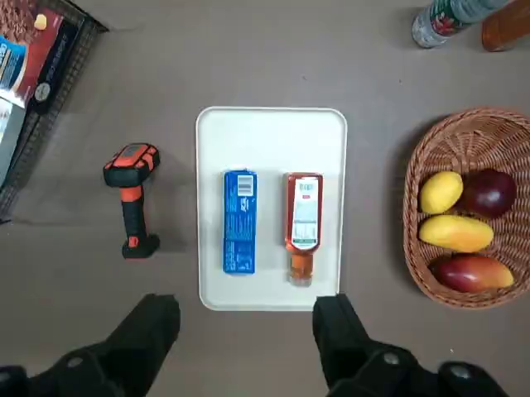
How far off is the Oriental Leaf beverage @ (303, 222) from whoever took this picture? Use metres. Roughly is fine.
I'd estimate 0.53 m.

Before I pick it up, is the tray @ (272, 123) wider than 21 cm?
Yes

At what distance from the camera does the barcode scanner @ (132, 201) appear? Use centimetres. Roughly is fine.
About 50 cm.

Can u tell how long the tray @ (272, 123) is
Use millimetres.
close to 378 mm

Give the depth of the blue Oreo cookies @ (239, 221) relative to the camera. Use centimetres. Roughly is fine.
About 53 cm.

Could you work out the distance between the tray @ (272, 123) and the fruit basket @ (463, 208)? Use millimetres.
It's about 372 mm.

